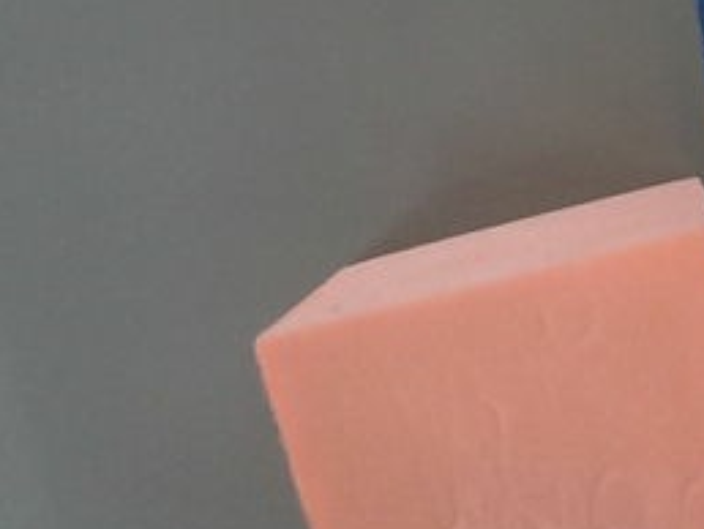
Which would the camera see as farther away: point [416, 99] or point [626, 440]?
point [416, 99]
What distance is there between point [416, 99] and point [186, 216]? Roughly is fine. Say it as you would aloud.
two inches
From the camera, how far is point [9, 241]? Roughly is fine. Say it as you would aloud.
nine inches
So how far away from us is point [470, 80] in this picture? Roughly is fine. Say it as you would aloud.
eight inches
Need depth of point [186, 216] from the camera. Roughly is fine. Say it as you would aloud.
nine inches
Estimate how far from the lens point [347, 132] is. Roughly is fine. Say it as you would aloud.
eight inches
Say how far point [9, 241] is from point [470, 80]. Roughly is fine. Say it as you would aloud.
three inches
